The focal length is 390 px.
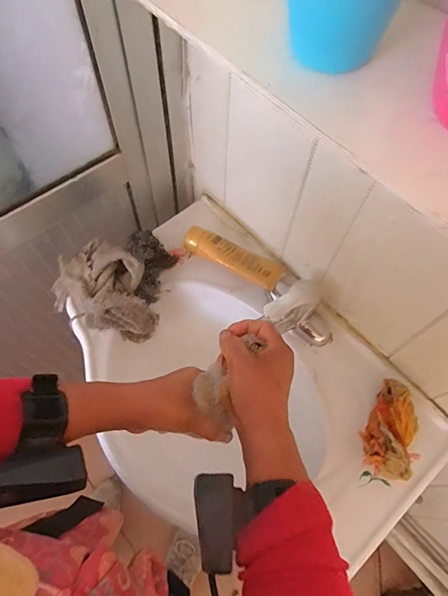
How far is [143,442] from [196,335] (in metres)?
0.203

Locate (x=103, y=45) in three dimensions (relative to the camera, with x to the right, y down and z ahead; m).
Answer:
(-0.151, -0.316, 0.495)

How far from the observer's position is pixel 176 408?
0.388 m

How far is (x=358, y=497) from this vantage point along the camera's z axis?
21.57 inches

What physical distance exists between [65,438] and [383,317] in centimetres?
45.5

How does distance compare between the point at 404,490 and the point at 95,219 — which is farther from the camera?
the point at 95,219

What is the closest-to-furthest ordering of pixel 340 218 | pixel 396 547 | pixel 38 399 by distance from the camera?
pixel 38 399 → pixel 340 218 → pixel 396 547

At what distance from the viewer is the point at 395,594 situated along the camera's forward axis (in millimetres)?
1150

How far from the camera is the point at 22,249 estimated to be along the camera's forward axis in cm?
64.5

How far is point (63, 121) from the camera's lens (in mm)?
539

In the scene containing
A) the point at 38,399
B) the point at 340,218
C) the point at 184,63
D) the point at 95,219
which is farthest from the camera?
the point at 95,219

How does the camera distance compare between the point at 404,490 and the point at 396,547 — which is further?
the point at 396,547

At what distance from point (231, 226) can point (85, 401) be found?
481 mm

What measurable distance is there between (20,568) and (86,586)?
0.111 m

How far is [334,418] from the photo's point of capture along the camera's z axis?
0.593 meters

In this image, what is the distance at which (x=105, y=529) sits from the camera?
1.381ft

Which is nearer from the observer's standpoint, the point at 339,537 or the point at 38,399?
the point at 38,399

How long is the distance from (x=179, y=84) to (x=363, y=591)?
56.25 inches

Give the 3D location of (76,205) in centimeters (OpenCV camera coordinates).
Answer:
(-24.5, -15.5, 65.8)

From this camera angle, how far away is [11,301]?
27.71 inches

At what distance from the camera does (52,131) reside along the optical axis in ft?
1.770

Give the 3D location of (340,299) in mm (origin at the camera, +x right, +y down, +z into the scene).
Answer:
(192, 3, 649)

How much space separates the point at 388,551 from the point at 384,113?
1332 millimetres
